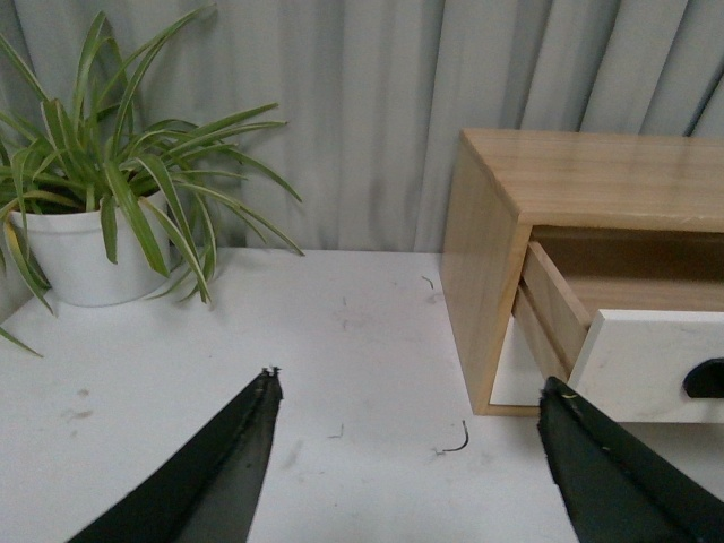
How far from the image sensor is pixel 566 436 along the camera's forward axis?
87 millimetres

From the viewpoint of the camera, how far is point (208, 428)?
7.9cm

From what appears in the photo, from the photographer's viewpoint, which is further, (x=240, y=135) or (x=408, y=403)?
(x=240, y=135)

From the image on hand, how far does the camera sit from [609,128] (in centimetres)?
57.5

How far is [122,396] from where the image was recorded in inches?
17.34

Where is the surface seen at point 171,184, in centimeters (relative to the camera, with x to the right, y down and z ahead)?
(-19.8, -9.7, 46.7)

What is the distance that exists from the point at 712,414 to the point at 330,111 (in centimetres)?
51.2

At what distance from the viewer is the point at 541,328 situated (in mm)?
314

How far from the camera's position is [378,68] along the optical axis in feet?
1.823

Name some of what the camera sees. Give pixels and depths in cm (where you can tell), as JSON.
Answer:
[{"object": "drawer", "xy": [645, 362], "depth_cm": 24.5}, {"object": "small wire scrap", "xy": [466, 440]}]

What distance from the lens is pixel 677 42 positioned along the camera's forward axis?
0.524m

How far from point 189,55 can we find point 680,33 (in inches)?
23.11

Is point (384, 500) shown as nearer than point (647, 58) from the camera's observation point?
Yes

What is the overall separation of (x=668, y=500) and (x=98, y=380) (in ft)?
1.666

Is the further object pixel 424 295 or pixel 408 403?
pixel 424 295

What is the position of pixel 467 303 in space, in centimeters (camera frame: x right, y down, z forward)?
(11.0, 2.7, 46.8)

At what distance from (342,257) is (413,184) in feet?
0.503

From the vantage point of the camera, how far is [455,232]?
549 mm
